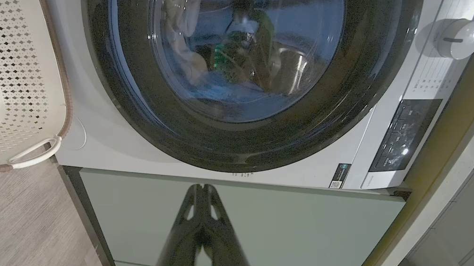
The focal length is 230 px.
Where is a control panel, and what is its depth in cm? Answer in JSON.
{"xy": [404, 134], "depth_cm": 40.9}
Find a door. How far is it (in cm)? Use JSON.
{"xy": [232, 148], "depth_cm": 43.8}
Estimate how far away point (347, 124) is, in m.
0.378
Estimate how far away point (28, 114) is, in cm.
45.1
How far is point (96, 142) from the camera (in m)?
0.530
